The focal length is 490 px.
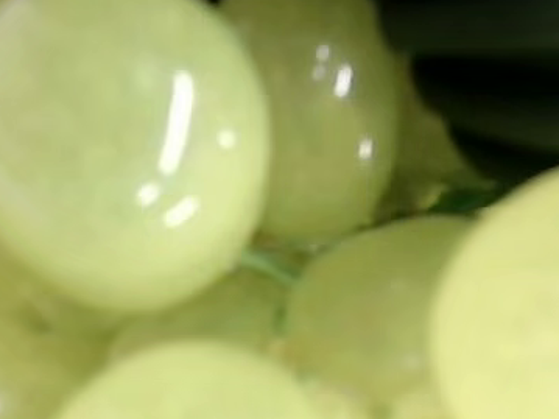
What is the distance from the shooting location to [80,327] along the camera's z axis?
0.057 m

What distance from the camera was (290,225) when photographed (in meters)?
0.062

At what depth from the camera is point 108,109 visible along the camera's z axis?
0.165 ft

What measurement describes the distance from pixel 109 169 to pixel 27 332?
0.90 inches

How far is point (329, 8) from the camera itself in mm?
62

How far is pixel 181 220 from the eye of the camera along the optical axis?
5.1cm

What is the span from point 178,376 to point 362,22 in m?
0.046

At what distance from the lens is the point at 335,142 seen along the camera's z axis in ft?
0.199

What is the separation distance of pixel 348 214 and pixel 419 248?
0.033ft

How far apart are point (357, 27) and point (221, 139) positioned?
0.072 feet

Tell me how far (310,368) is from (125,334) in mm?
24

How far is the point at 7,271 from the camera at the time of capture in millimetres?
56

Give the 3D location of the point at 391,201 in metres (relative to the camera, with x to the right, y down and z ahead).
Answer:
(0.016, -0.001, 0.070)

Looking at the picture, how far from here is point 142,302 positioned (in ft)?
0.178

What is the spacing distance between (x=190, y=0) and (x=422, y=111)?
31 mm

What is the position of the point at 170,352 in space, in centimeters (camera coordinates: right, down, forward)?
(-1.3, 1.6, 5.4)

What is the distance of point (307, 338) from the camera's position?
60mm

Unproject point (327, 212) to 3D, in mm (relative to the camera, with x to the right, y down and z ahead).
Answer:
(6, 1, 63)
